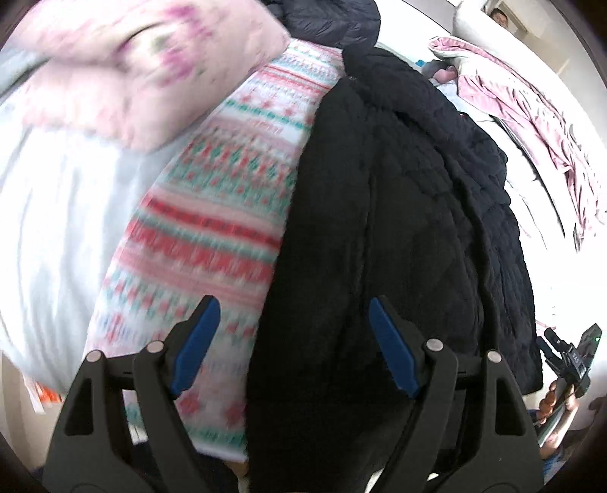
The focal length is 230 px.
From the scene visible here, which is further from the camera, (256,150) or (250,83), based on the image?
(250,83)

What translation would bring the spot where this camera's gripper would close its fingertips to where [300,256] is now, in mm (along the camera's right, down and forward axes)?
(4, -25, 16)

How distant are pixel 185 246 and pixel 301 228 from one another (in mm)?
77

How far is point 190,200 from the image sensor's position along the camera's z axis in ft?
0.506

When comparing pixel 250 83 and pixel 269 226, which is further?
pixel 250 83

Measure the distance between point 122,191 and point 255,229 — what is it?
108 mm

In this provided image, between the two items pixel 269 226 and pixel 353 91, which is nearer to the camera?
pixel 269 226

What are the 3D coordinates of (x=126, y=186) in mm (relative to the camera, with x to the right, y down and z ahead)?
(-127, -41, 140)

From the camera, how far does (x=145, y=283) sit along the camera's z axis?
12.0 centimetres

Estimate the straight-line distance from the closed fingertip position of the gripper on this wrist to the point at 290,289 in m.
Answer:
0.009

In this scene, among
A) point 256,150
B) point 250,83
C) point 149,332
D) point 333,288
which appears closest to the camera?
point 149,332

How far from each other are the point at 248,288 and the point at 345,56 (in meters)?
0.436

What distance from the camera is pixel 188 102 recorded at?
0.490 ft

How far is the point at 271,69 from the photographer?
0.293m

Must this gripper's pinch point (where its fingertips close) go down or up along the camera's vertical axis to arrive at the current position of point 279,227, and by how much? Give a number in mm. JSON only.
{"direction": "up", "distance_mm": 44}

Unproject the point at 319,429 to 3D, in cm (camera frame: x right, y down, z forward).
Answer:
(1.4, 10.6, 9.9)

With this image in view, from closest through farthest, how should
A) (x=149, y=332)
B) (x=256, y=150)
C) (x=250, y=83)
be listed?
(x=149, y=332) → (x=256, y=150) → (x=250, y=83)

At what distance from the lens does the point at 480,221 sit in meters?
0.235

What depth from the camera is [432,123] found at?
305 mm

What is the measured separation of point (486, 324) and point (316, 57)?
55.3 centimetres

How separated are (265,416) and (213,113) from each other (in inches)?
10.16

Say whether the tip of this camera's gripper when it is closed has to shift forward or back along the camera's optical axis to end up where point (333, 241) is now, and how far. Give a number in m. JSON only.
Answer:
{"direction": "forward", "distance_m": 0.027}

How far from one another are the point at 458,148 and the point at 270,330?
0.430 meters

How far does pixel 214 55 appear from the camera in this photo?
135mm

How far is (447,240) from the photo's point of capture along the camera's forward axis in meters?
0.199

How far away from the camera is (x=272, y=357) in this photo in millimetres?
117

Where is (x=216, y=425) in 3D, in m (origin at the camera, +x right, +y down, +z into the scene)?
(-0.046, 0.108, 0.099)
